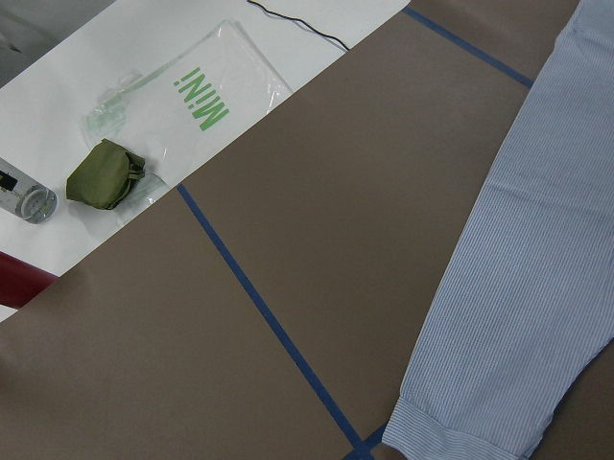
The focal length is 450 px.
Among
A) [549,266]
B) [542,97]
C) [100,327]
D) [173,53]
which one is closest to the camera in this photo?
[549,266]

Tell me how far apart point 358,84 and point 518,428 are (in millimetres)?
435

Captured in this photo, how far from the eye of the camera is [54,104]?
935mm

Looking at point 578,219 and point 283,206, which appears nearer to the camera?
point 578,219

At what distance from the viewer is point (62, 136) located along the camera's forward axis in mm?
882

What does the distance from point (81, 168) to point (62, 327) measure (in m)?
0.326

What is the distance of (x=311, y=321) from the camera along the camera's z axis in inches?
18.56

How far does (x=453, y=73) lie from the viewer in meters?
0.556

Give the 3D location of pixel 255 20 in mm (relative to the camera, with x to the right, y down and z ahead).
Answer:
(-101, -414, 869)

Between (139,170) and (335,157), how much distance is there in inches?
15.05

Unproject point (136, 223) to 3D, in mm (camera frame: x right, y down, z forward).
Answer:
(-228, -12, 597)

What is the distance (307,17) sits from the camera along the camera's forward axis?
831 mm

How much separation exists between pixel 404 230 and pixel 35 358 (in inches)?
18.63

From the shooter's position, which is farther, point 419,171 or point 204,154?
point 204,154

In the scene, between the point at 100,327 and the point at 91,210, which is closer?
the point at 100,327

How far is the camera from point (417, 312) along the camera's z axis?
44.4 cm

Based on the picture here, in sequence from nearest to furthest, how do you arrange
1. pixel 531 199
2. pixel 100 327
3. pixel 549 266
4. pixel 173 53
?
pixel 549 266
pixel 531 199
pixel 100 327
pixel 173 53

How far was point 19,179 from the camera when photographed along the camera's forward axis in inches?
29.46

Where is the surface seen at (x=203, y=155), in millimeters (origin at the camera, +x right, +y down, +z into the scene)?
(-175, -130, 754)

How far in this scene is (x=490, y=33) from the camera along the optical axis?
1.856 feet

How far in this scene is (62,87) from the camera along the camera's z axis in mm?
953

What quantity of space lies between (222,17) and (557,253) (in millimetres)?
773

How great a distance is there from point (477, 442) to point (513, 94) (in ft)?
1.246
